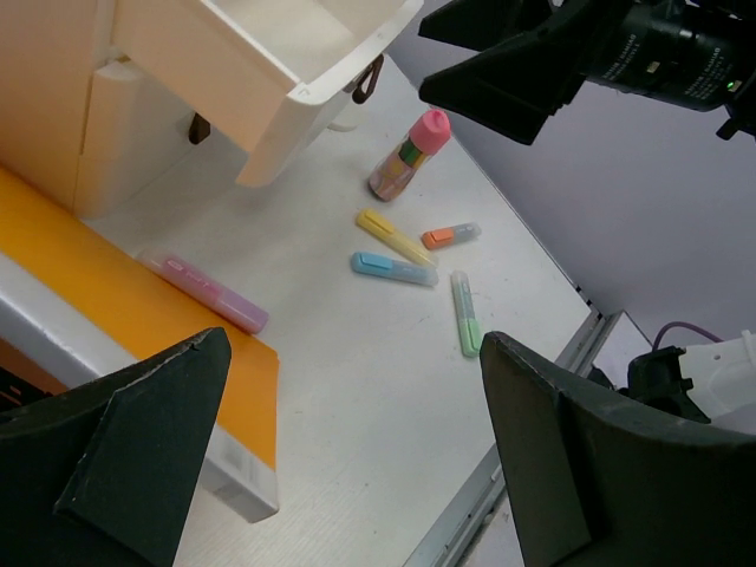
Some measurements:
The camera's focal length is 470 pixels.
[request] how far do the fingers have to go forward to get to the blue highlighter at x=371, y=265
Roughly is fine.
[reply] 0.27 m.
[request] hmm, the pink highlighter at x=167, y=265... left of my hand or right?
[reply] Left.
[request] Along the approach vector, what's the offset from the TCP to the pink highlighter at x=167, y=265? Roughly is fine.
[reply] 0.18 m.
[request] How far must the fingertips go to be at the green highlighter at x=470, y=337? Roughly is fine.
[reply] 0.43 m.
